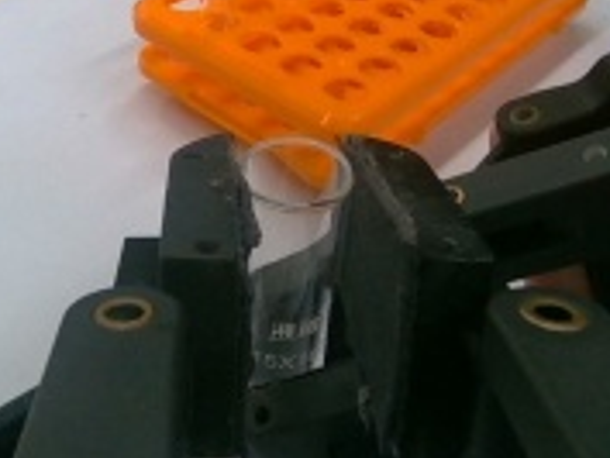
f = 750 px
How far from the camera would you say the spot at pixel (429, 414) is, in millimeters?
87 mm

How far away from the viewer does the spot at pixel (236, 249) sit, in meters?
0.083 m

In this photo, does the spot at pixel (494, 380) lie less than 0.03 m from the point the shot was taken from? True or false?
False

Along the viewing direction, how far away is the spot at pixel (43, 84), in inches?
13.7 in

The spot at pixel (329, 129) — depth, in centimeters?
28.0 cm

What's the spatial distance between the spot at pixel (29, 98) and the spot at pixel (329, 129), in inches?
6.0 in

